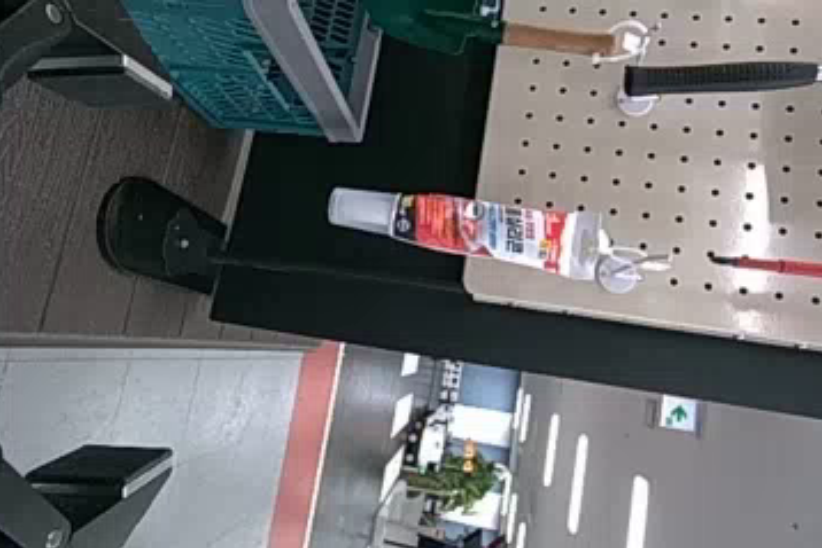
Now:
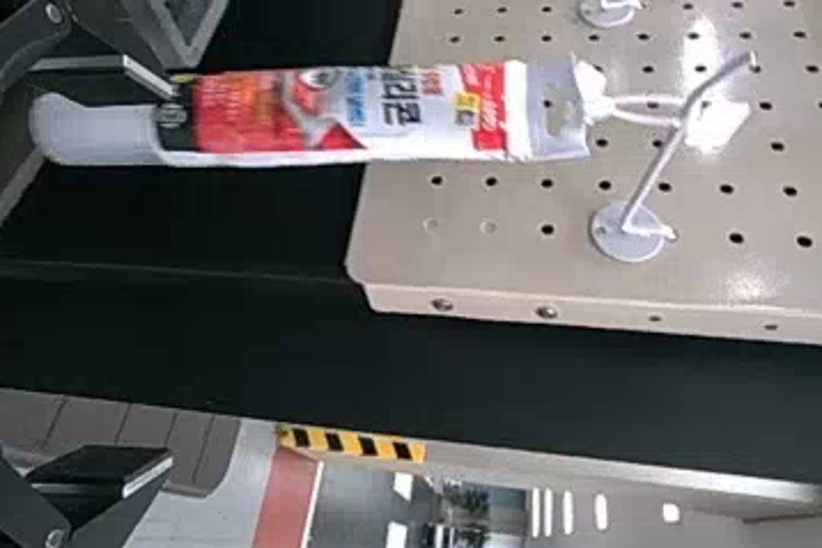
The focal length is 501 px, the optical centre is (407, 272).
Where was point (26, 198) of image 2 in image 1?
[243, 202]
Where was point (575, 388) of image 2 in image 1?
[576, 347]
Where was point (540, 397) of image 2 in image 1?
[558, 350]
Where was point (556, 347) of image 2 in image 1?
[570, 324]
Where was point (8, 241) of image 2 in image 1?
[241, 234]
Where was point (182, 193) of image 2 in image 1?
hidden
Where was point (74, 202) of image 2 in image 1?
[279, 210]
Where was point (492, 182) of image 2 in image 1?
hidden
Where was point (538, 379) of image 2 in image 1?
[558, 341]
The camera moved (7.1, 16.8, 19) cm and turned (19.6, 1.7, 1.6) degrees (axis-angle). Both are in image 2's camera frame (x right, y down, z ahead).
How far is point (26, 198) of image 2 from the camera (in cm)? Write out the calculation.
In image 1: (243, 202)
Lens distortion: small
Corrected for the turn = (243, 202) rotated by (-19.6, -1.7, -1.6) degrees = (225, 380)
Disparity in x = 225 - 26 = 199 px
Pixels from centre = 225 - 407 = -182 px
Depth = (focal length × move right - pixels from centre × move ahead) / disparity = (501 × 7.1 - (-182) × 19) / 199 = (3557.1 - (-3458)) / 199 = 7015.1 / 199 = 35.3 cm
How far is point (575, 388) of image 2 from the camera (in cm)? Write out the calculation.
In image 1: (576, 347)
Lens distortion: small
Corrected for the turn = (576, 347) rotated by (-19.6, -1.7, -1.6) degrees = (583, 532)
Disparity in y = 532 - 388 = 144 px
Pixels from centre = 532 - 272 = 260 px
Depth = (focal length × move down - pixels from centre × move ahead) / disparity = (501 × 16.8 - 260 × 19) / 144 = (8416.8 - 4940) / 144 = 3476.8 / 144 = 24.1 cm
